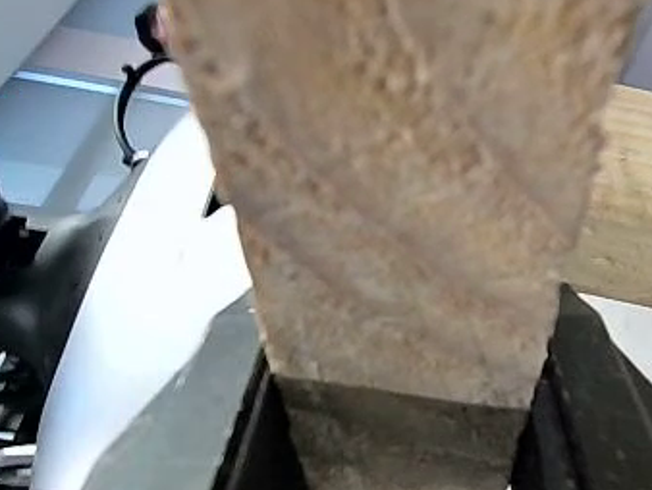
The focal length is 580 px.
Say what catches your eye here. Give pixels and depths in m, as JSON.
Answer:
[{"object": "board", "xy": [394, 107], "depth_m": 0.050}]

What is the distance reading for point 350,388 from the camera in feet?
0.215

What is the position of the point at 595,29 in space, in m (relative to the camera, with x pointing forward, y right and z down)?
(0.046, 0.022, -0.018)

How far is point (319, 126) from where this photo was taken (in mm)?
52

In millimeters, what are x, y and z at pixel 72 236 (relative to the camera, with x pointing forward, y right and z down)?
(263, -106, -4)

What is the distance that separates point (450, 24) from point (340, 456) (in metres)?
0.053

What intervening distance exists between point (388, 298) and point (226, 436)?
0.022m

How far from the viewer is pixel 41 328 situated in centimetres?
25.3

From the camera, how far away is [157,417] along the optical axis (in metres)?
0.065

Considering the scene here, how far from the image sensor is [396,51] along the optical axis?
0.159ft

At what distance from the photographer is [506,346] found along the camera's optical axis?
0.196 ft

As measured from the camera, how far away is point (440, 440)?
0.070 m

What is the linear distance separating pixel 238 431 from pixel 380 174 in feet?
0.099

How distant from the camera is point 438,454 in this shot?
0.071 m
